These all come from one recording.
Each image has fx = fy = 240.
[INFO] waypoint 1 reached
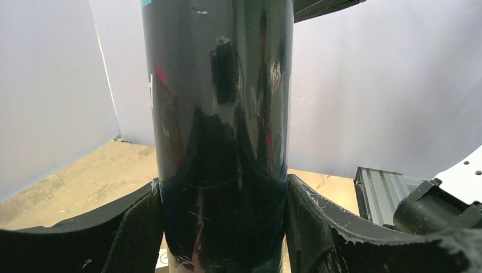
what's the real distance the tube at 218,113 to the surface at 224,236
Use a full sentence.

Measured in 3D, the distance from the tube at 218,113 to the surface at 224,236 is 2.1 inches.

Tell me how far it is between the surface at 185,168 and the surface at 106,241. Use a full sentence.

distance from the surface at 185,168 to the surface at 106,241 is roughly 1.4 inches

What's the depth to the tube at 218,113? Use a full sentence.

The picture puts the tube at 218,113 at a depth of 3.5 inches.

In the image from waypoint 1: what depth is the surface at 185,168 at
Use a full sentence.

The camera is separated from the surface at 185,168 by 3.8 inches.

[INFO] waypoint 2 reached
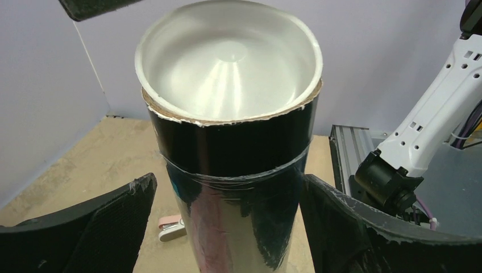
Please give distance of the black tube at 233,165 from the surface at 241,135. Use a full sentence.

As the crow flies, the black tube at 233,165 to the surface at 241,135 is 0.5 inches.

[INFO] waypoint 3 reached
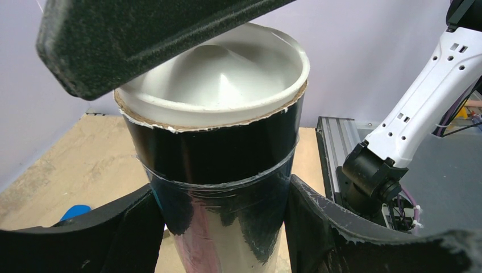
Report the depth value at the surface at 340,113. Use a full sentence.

The surface at 340,113 appears at a camera distance of 27.3 inches.

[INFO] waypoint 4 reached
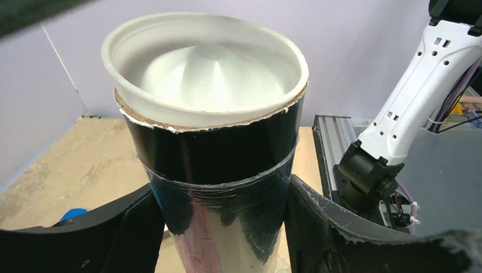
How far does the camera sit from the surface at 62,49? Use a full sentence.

The estimated depth of the surface at 62,49 from the camera is 26.3 inches.

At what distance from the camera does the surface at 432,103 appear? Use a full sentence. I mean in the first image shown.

The distance from the camera to the surface at 432,103 is 19.8 inches.

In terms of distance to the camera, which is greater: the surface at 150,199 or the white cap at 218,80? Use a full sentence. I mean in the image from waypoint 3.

Between the surface at 150,199 and the white cap at 218,80, the more distant from the lens is the surface at 150,199.

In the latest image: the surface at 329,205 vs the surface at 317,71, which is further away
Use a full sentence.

Between the surface at 329,205 and the surface at 317,71, the greater distance from the camera belongs to the surface at 317,71.

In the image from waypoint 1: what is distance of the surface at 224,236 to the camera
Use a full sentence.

From the lens, the surface at 224,236 is about 4.1 inches away.

